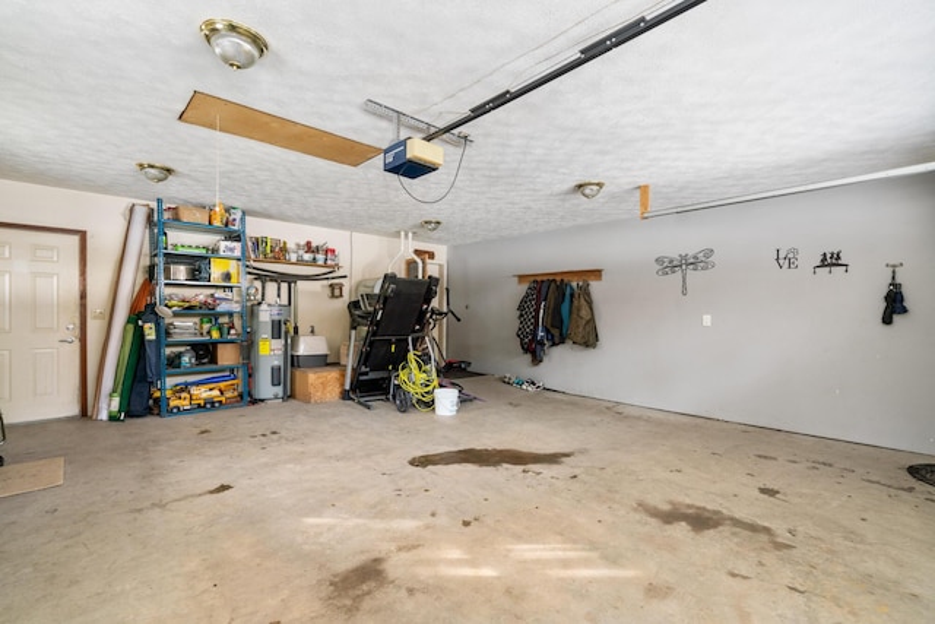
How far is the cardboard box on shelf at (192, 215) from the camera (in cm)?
496.1
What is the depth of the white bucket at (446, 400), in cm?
487.9
